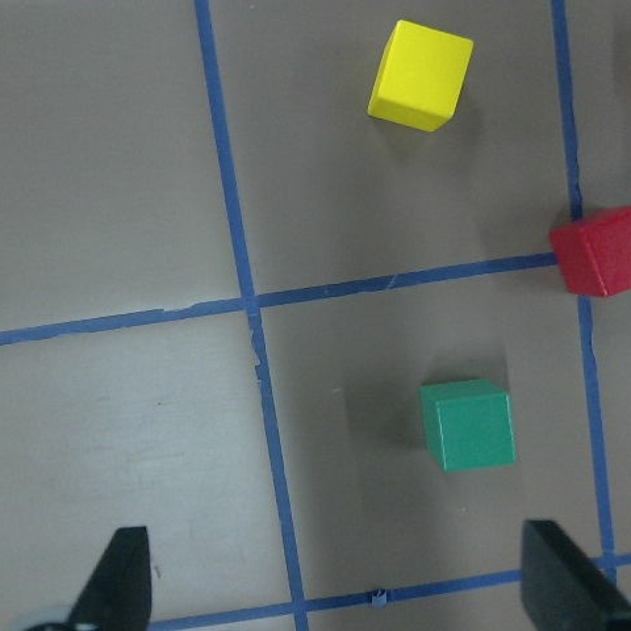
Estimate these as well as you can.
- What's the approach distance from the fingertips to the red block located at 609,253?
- Roughly 242 mm.
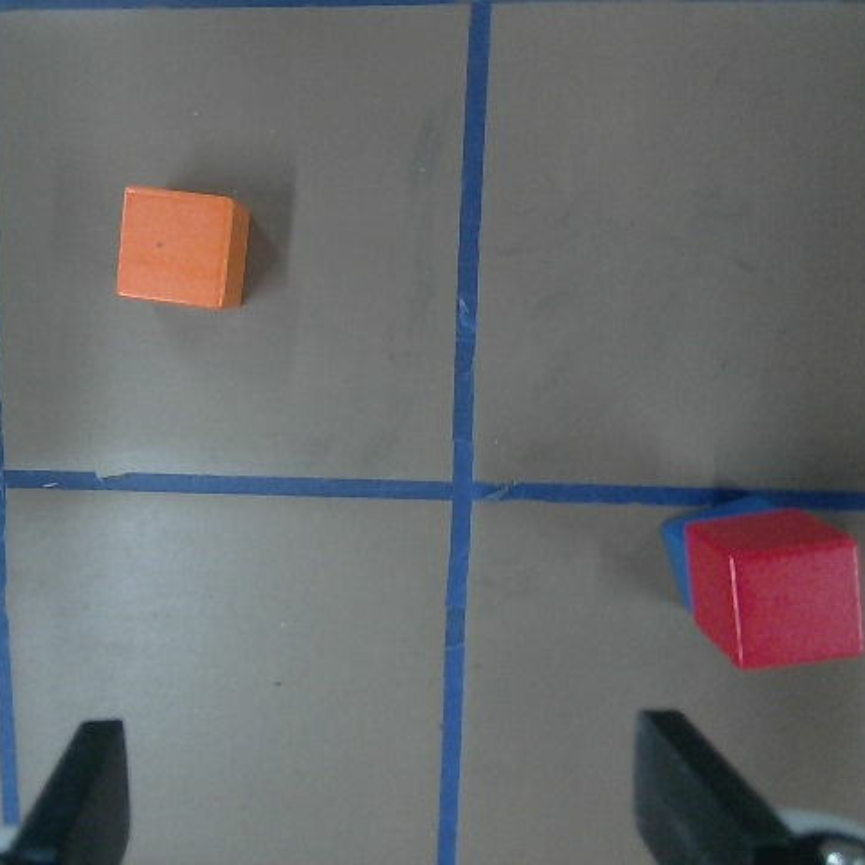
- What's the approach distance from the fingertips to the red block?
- Roughly 167 mm.
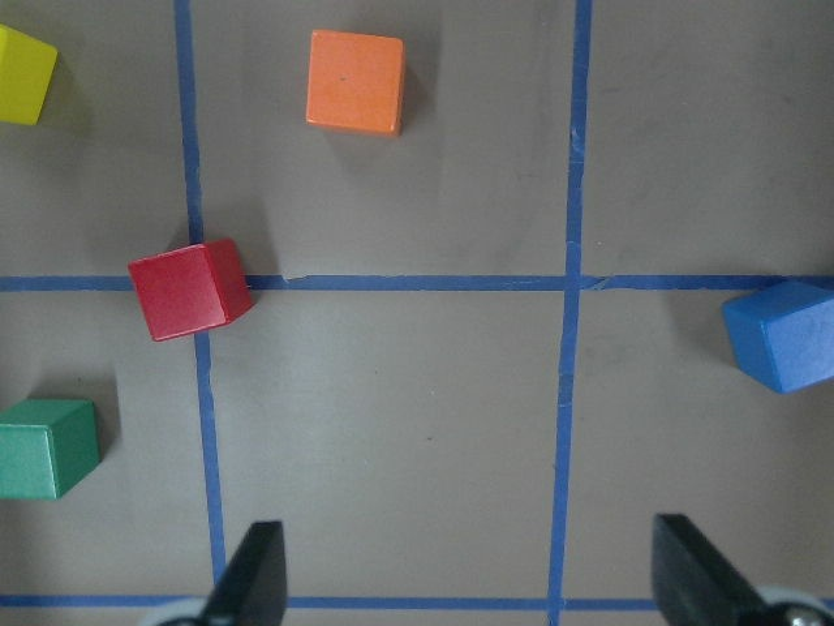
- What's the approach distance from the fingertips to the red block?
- Roughly 196 mm.
